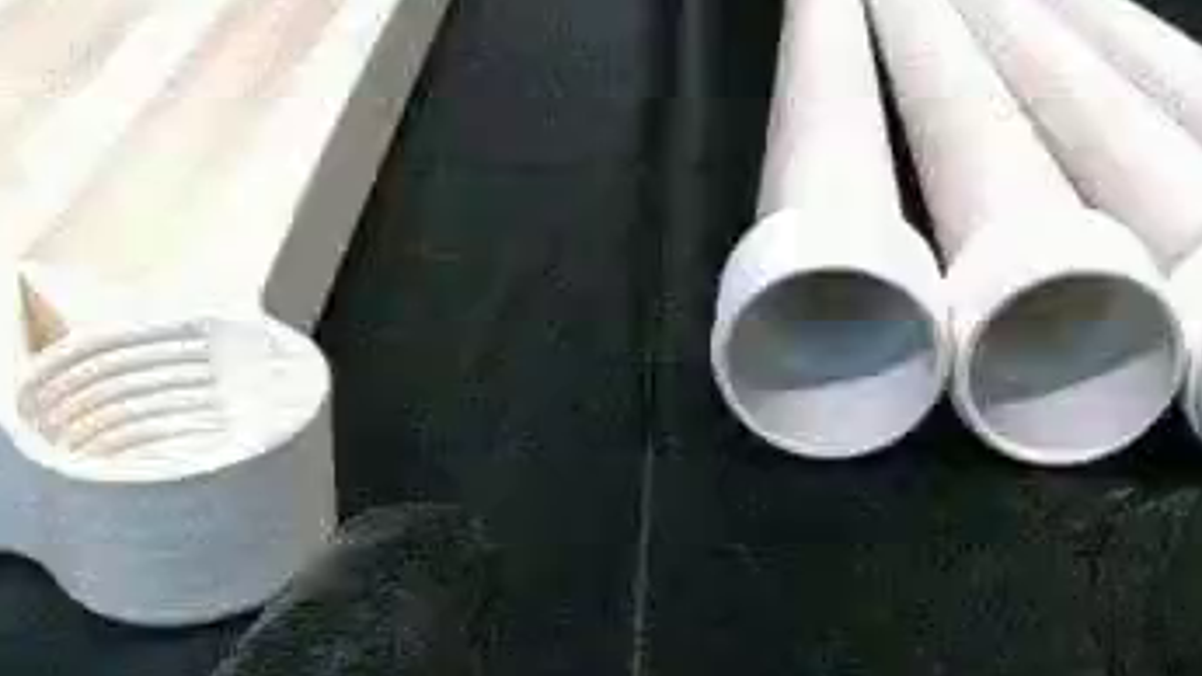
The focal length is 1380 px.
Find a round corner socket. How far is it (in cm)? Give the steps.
Location: (834, 353)
Edges: (830, 214), (830, 458)
Span in the image = 458 - 214 = 244 px
Real span: about 5.8 cm
Distance = focal length * real span / span in the image = 1380 * 5.8 / 244 = 32.8 cm
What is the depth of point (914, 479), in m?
0.329
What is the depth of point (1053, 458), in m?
0.328
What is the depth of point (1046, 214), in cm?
32.8
